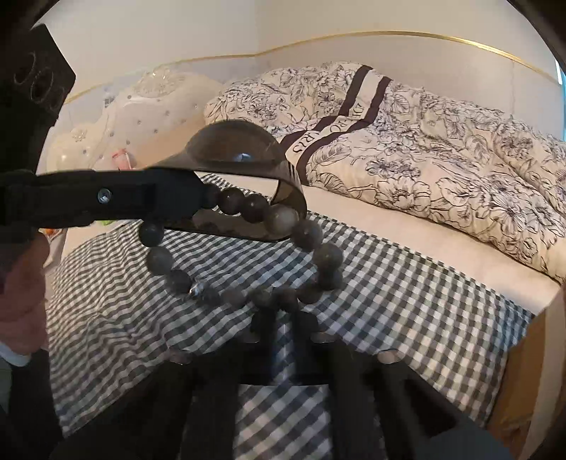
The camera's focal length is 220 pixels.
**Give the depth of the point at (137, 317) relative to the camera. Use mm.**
Around 237 millimeters.

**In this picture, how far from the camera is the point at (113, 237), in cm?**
39.9 centimeters or so.

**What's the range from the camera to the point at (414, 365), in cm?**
It's roughly 15.4 centimeters from the lens.

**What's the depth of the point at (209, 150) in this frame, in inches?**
3.3 inches from the camera.

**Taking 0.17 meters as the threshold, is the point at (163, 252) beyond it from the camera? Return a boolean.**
False

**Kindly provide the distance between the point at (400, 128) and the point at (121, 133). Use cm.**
I'd say 130.9 centimeters.

